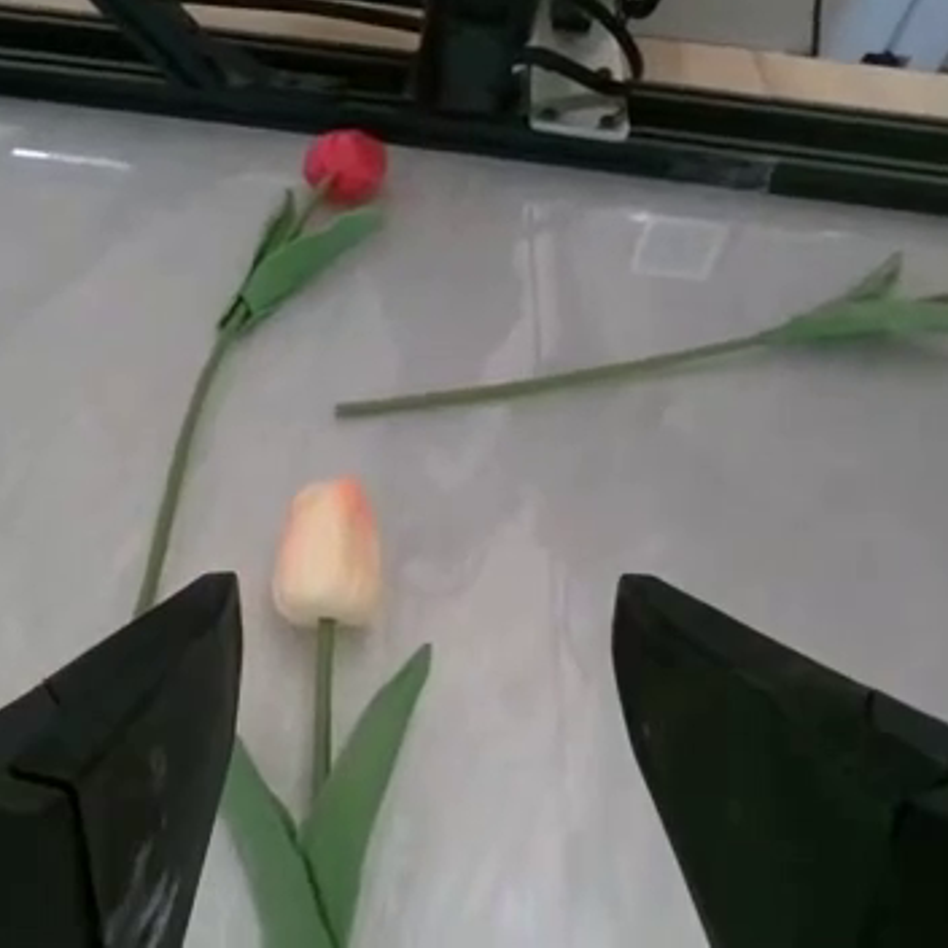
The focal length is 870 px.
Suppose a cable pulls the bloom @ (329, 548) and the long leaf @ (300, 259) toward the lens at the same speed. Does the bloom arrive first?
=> Yes.
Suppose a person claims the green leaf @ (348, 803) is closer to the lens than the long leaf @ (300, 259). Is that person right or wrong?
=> Right.
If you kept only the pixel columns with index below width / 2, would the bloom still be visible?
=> Yes.
